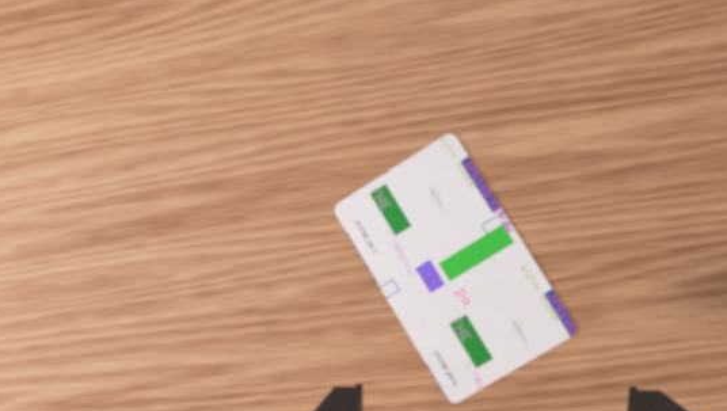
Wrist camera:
Prompt: Find the depth of the surface at x=601, y=115. Measure in centimeters. Round it.
Response: 18 cm

Prompt: When you look at this picture and think about how far things are from the camera, which would you say is nearer, the surface at x=469, y=92 or the surface at x=37, y=42?
Response: the surface at x=469, y=92

Prompt: Distance of the card at x=453, y=269 from the lens, in centimeters? Round it.
Response: 19 cm

Prompt: Please identify which of the surface at x=695, y=252 and the surface at x=167, y=254 is nearest the camera.
Response: the surface at x=695, y=252

Prompt: What's the depth to the surface at x=362, y=18, in centimeters? Round it.
Response: 20 cm

Prompt: Taking depth into account, what's the distance between the card at x=453, y=269 and the surface at x=167, y=254, in centimeters? Round it.
Response: 11 cm

